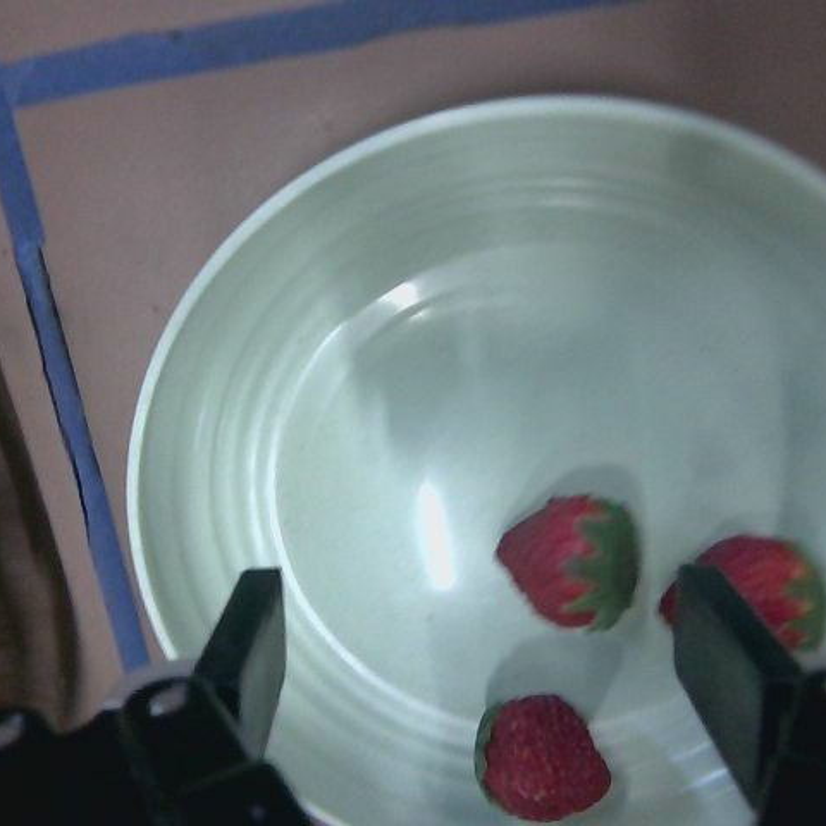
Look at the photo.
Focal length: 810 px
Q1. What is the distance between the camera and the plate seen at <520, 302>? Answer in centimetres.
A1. 18.8 cm.

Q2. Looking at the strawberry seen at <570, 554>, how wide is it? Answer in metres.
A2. 0.031 m.

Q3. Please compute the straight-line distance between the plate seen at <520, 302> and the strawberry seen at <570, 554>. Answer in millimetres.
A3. 60 mm.

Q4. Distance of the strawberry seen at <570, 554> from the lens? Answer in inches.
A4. 7.2 in.

